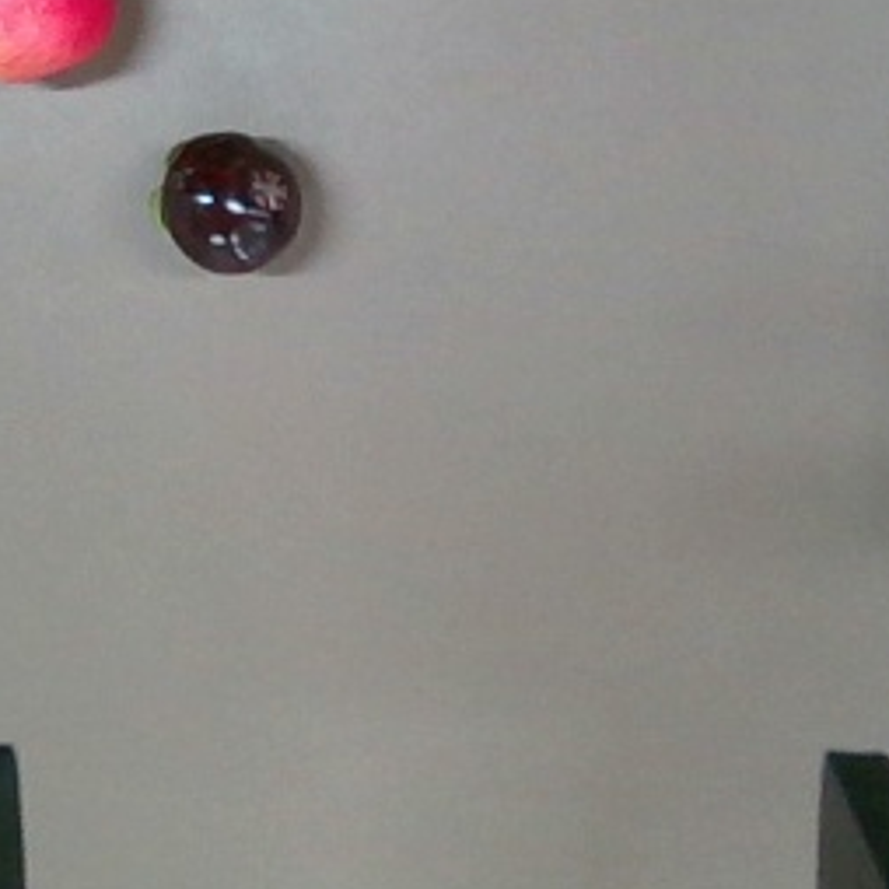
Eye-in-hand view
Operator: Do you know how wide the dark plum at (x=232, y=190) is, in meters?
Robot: I'd say 0.058 meters.
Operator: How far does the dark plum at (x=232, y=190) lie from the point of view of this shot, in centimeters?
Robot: It's about 56.5 centimeters away.
